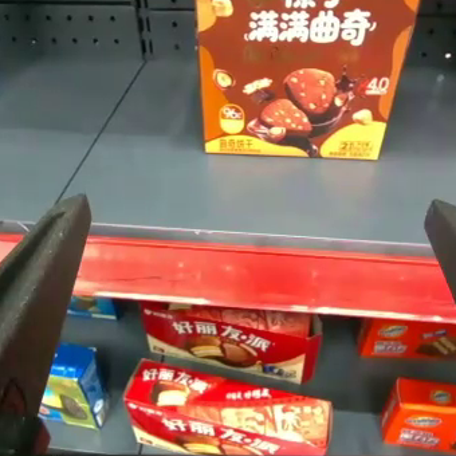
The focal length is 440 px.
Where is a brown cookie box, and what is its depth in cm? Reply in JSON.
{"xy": [306, 63], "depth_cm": 28.6}
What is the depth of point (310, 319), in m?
0.58
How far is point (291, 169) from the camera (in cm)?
33.2
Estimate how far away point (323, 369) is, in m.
0.65
